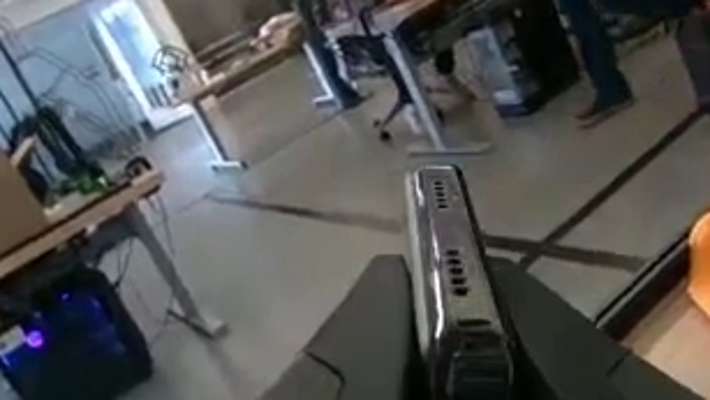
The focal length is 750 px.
Input: For this image, is the camera closer to the surface at column 477, row 86 or not, when compared with the surface at column 653, row 313?
Output: No
Input: For this image, is the camera closer to the surface at column 188, row 304 or not, when compared with the surface at column 415, row 359?
Output: No
Input: Let me know the depth of the surface at column 498, row 19. (Unit: metres) No need to be exact. Just the number.
Output: 3.8
Input: Where along the depth axis is the surface at column 262, row 250, counting from the camera, in metres? No need to be exact. Just the number.
Output: 3.7
